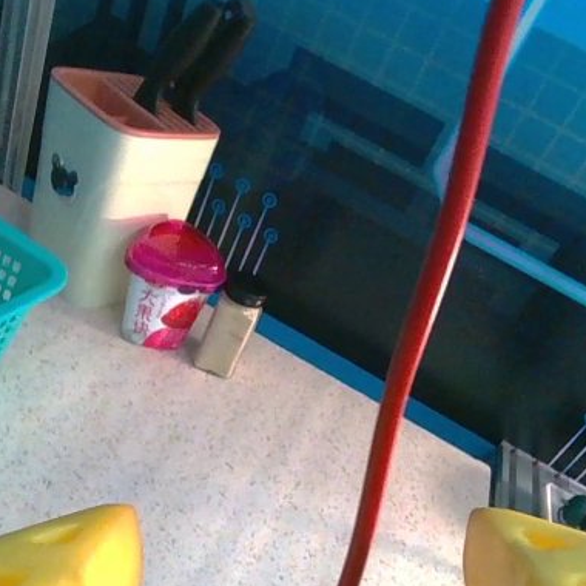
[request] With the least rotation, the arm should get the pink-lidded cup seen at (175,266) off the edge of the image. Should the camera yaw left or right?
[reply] right
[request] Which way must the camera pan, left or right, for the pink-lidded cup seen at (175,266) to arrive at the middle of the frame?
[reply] left
